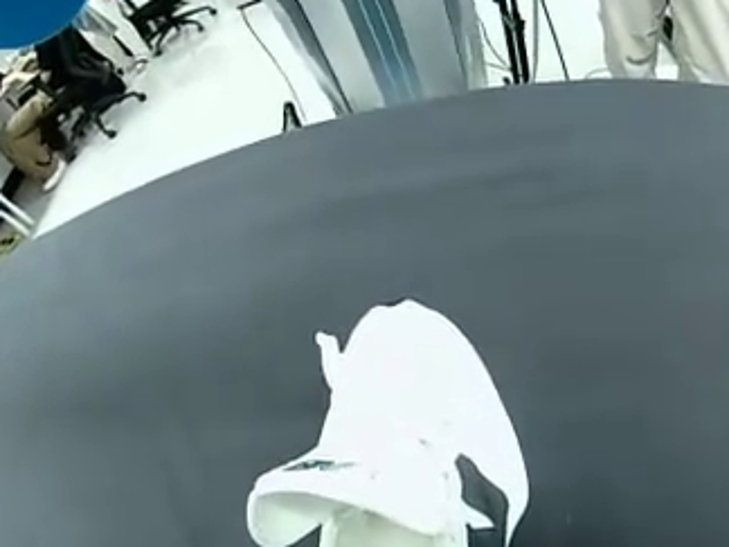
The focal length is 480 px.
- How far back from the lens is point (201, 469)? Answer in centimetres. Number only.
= 32.2
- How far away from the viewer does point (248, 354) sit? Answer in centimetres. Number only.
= 37.2
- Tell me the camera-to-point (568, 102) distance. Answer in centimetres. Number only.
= 45.1
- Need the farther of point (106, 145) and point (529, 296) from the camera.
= point (106, 145)
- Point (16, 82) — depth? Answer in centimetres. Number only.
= 244.9
